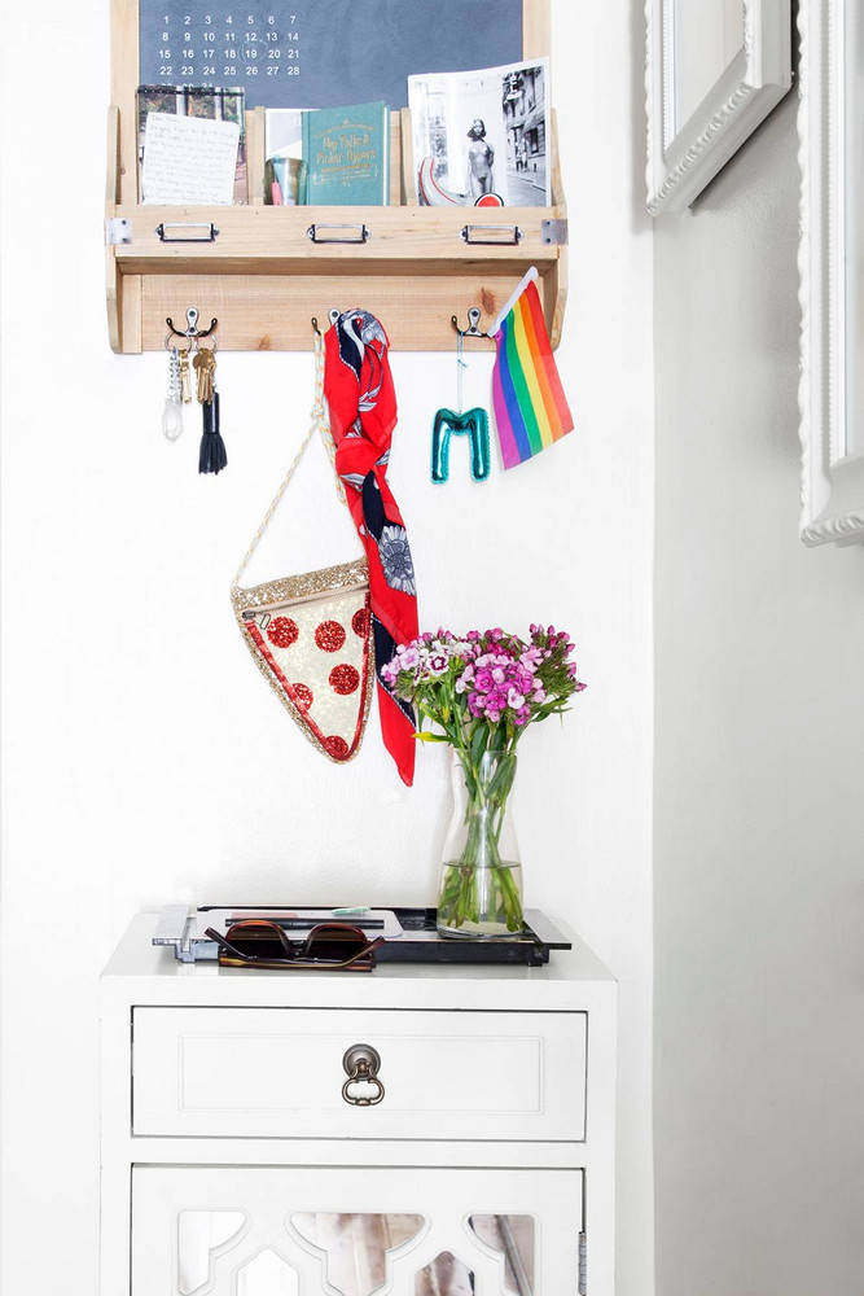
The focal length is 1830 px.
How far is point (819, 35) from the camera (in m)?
1.37
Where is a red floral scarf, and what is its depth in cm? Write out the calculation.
Location: (375, 502)
Endpoints: (351, 311), (409, 786)
Span in the image = sqrt((409 - 351)**2 + (786 - 311)**2) = 479 px
Physical span ~ 48.3 cm
Distance = focal length * physical span / span in the image = 1830 * 48.3 / 479 = 184.5 cm
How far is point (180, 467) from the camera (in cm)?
188.1
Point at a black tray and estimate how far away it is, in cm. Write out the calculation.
Location: (455, 946)
Endpoints: (198, 910), (569, 949)
Span in the image = sqrt((569 - 198)**2 + (949 - 910)**2) = 373 px
Physical span ~ 33.1 cm
Distance = focal length * physical span / span in the image = 1830 * 33.1 / 373 = 162.4 cm
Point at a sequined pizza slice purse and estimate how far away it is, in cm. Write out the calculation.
Location: (312, 629)
Endpoints: (316, 337), (328, 757)
Span in the image = sqrt((328 - 316)**2 + (757 - 337)**2) = 420 px
Physical span ~ 42.7 cm
Distance = focal length * physical span / span in the image = 1830 * 42.7 / 420 = 186.1 cm
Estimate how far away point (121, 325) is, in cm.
185.7
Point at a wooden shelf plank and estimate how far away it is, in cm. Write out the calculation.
Location: (319, 293)
Endpoints: (144, 309), (556, 297)
Span in the image = sqrt((556 - 144)**2 + (309 - 297)**2) = 412 px
Physical span ~ 42.2 cm
Distance = focal length * physical span / span in the image = 1830 * 42.2 / 412 = 187.4 cm
